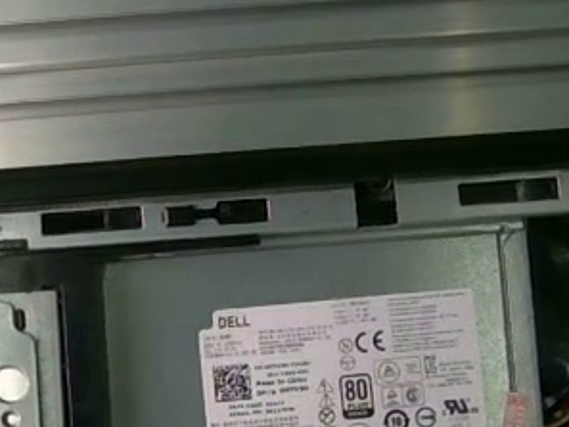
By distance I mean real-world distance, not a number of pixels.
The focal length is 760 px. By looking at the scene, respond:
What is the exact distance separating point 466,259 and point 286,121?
0.182 m

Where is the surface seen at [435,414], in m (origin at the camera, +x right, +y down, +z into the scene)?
(0.041, 0.056, 0.213)

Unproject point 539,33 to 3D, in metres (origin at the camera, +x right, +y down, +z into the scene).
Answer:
(0.124, -0.088, 0.413)

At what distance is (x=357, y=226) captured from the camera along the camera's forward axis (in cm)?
20.9

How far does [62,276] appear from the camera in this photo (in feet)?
0.636

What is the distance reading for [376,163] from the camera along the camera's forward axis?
0.210 m

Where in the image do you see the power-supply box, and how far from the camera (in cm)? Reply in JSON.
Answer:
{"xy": [315, 391], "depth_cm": 20.9}

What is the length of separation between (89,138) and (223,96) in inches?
2.73

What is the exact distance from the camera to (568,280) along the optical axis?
383 millimetres

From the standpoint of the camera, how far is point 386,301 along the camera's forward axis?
0.216 metres

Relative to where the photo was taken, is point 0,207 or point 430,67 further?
point 430,67

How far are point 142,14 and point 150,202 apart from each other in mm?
210

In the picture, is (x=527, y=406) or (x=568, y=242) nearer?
(x=527, y=406)

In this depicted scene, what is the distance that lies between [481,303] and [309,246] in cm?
5.1

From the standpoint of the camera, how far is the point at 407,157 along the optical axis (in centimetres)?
21.1

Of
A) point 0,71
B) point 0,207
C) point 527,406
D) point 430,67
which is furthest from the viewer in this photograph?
point 430,67

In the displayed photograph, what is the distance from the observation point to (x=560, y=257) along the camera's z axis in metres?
0.382

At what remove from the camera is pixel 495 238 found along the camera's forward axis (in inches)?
8.78
